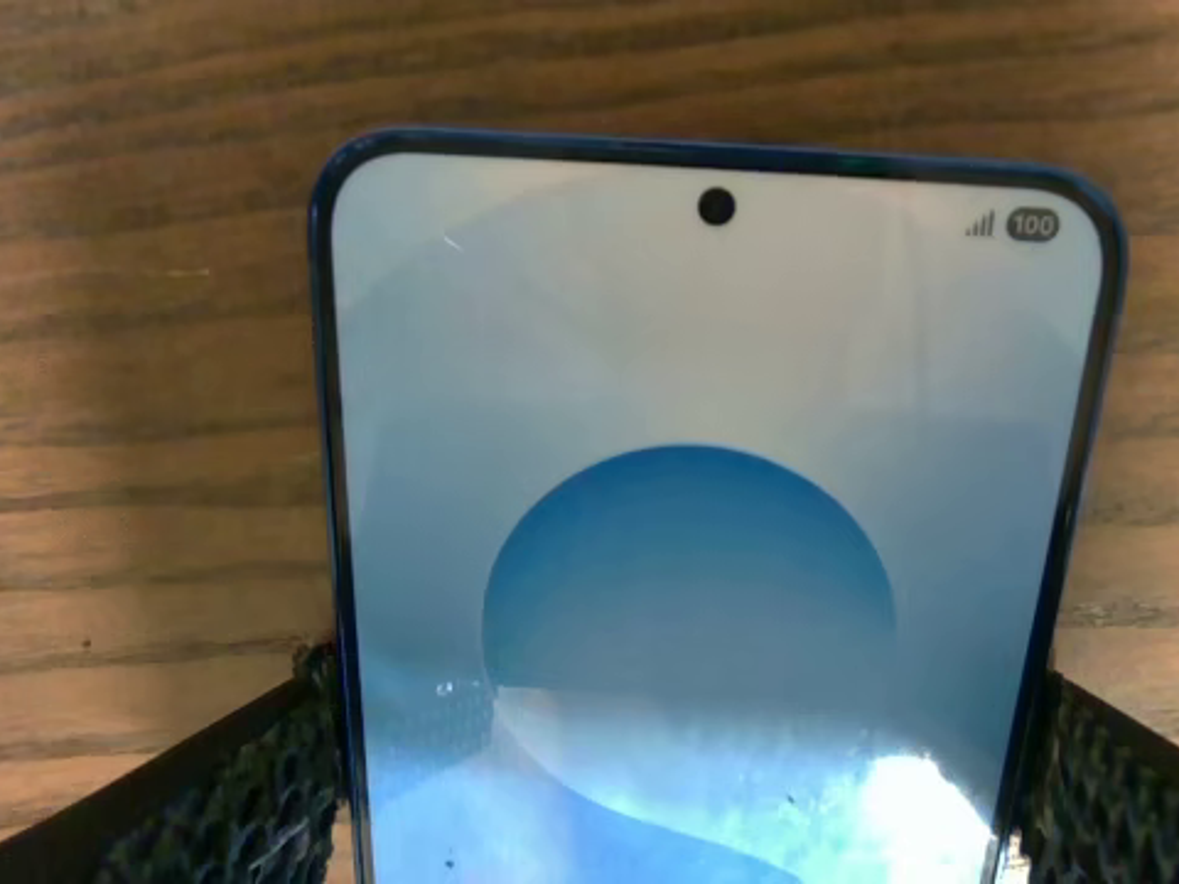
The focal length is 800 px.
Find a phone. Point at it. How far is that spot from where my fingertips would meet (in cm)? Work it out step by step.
Where the fingertips would meet: pixel (679, 726), depth ≈ 9.5 cm
Phone: pixel (715, 367), depth ≈ 7.8 cm
Forward = object depth - fingertip depth = 7.8 - 9.5 = -1.7 cm
Right of the fingertips ≈ 0.4 cm
Down from the fingertips ≈ -4.1 cm
Total distance = √(forward² + right² + down²) = √((-1.7)² + 0.4² + (-4.1)²) = 4.5 cm
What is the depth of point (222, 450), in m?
0.088
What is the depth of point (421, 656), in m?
0.087
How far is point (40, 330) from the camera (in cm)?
8.4
